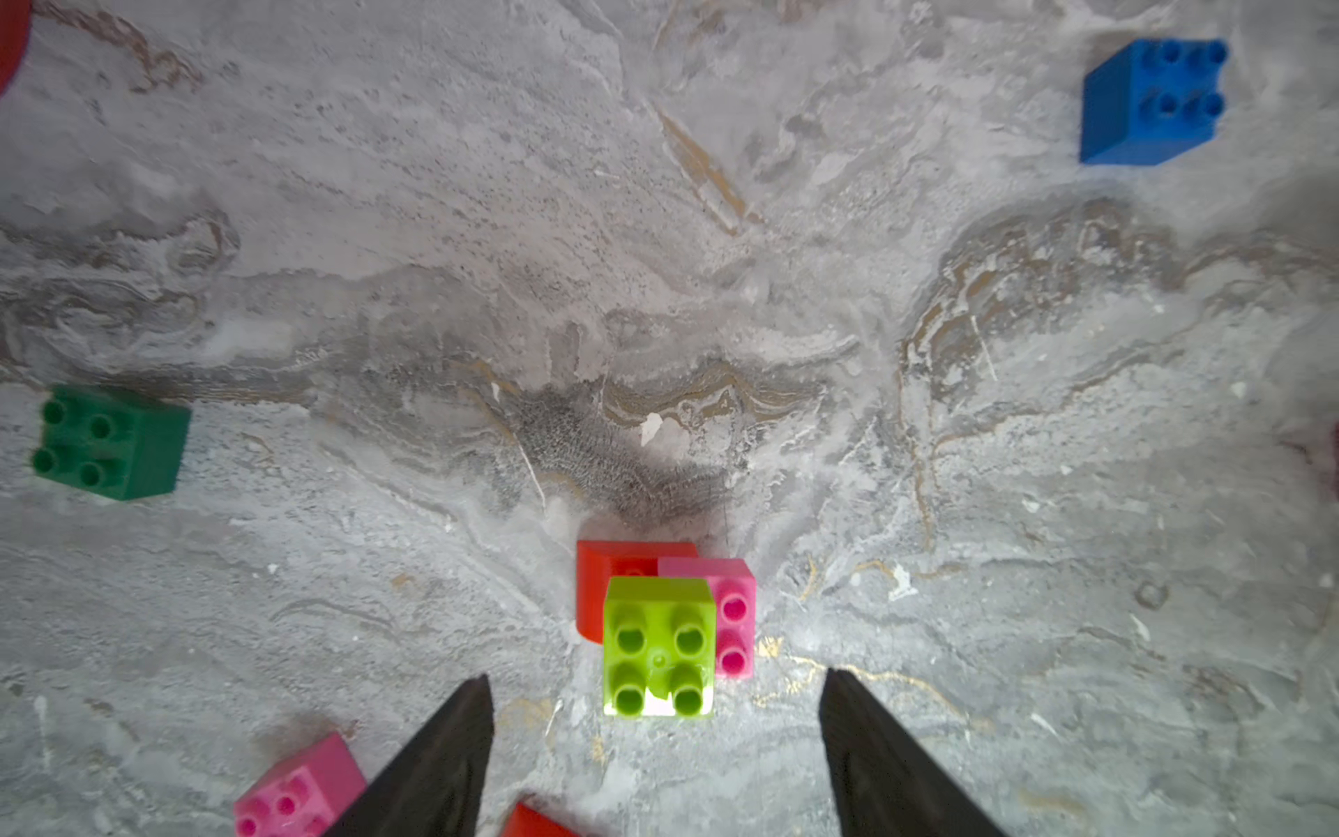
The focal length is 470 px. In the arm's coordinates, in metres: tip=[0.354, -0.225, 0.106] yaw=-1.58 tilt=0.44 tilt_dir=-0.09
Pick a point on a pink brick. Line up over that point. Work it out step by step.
Pink brick: pixel (300, 797)
Going straight down, the gripper lands at: (653, 616)
Error right in the picture ≈ -0.127 m
Error up in the picture ≈ -0.075 m
Picture right, in the arm's axes = (cos(yaw), sin(yaw)) = (cos(-1.58), sin(-1.58)) = (-0.009, -1.000)
Picture up, in the arm's axes = (-sin(yaw), cos(yaw)) = (1.000, -0.009)
Move = error right · picture right + error up · picture up = -0.127 · (-0.009, -1.000) + (-0.075) · (1.000, -0.009) = (-0.074, 0.128) m
New position = tip + move = (0.354, -0.225) + (-0.074, 0.128) = (0.280, -0.097) m
Length of the move = √((-0.074)² + 0.128²) = 0.148 m
Lined up to begin with (within 0.02 m)? 0.148 ≥ 0.02, so no
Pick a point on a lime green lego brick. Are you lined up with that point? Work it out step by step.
Lime green lego brick: pixel (657, 612)
Going straight down, the gripper lands at: (653, 616)
Error right in the picture ≈ 0.001 m
Error up in the picture ≈ 0.001 m
Picture right, in the arm's axes = (cos(yaw), sin(yaw)) = (cos(-1.58), sin(-1.58)) = (-0.009, -1.000)
Picture up, in the arm's axes = (-sin(yaw), cos(yaw)) = (1.000, -0.009)
Move = error right · picture right + error up · picture up = 0.001 · (-0.009, -1.000) + 0.001 · (1.000, -0.009) = (0.001, -0.001) m
New position = tip + move = (0.354, -0.225) + (0.001, -0.001) = (0.355, -0.226) m
Length of the move = √(0.001² + (-0.001)²) = 0.001 m
Lined up (within 0.02 m)? 0.001 < 0.02, so yes
